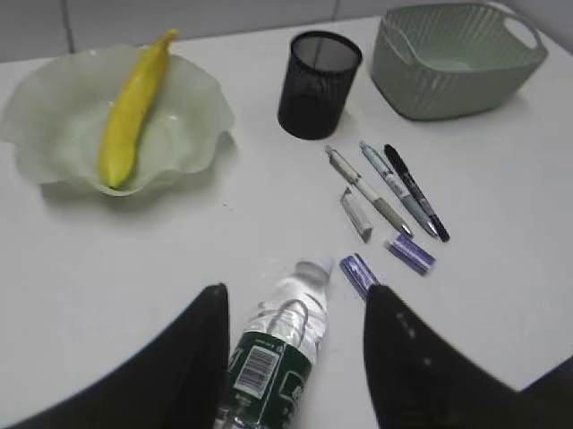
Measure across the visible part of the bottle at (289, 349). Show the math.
Physical size ≈ 5.7 cm
Endpoints: (244, 331), (315, 360)
Apparent size = √((315 − 244)² + (360 − 331)²) = 77 px
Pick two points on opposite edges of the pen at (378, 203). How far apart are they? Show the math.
Physical size ≈ 14.4 cm
Endpoints: (325, 148), (409, 236)
Apparent size = √((409 − 325)² + (236 − 148)²) = 122 px
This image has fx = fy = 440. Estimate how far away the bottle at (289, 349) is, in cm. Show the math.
Distance = focal length × physical size / apparent size = 440 × 5.7 / 77 = 32.6 cm
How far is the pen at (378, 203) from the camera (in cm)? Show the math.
Distance = focal length × physical size / apparent size = 440 × 14.4 / 122 = 51.9 cm
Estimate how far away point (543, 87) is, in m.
0.699
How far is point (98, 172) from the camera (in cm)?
45.1
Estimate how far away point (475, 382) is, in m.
0.074
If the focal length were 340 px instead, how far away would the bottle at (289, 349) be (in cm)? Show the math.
Distance = focal length × physical size / apparent size = 340 × 5.7 / 77 = 25.2 cm
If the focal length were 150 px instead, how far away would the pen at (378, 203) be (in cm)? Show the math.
Distance = focal length × physical size / apparent size = 150 × 14.4 / 122 = 17.7 cm
